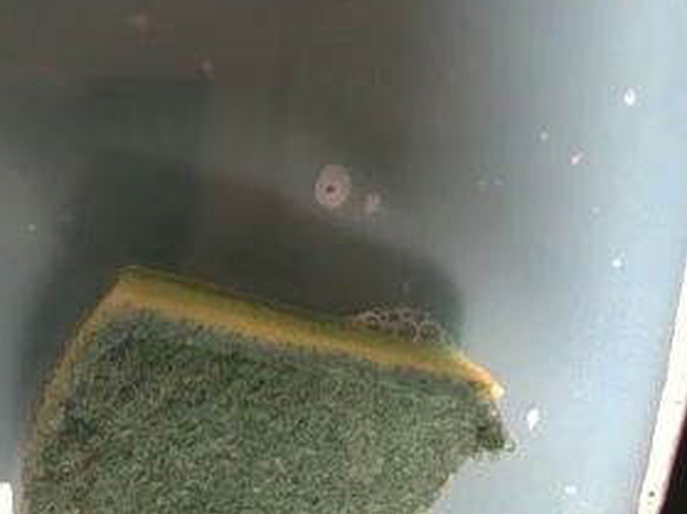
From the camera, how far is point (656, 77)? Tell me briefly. It's 6.2in away.
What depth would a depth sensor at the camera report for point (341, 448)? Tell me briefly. That's 4.9in.
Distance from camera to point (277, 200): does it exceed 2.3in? yes
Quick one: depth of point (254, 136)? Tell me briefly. About 5.4in.
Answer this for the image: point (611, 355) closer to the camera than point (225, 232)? no
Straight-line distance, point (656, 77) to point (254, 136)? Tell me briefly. ~3.0in
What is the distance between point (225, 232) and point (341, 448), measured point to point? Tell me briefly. Best guess: 1.7in.
